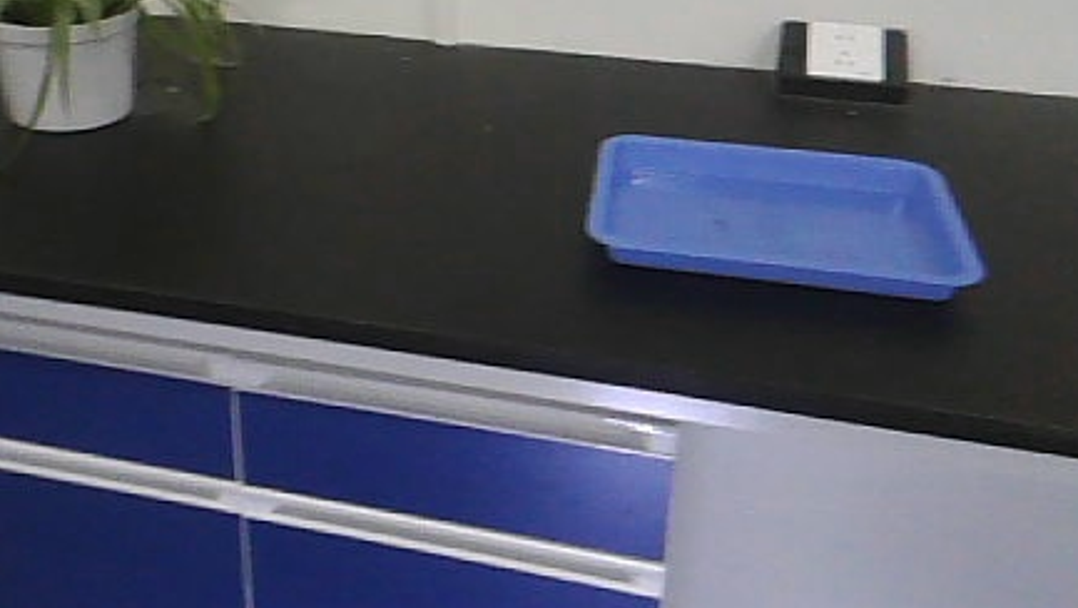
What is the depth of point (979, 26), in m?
1.481
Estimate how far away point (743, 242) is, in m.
1.138
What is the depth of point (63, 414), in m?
1.114
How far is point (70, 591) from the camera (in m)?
1.210
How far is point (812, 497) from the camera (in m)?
1.388
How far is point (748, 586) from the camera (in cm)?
145.3
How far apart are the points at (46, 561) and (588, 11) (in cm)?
91.7
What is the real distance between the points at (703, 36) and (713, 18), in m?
0.025
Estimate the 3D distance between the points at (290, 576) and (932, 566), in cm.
74.6
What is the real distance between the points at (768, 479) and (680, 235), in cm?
40.1
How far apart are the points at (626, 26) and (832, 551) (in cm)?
68.1
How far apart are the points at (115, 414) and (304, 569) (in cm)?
22.5
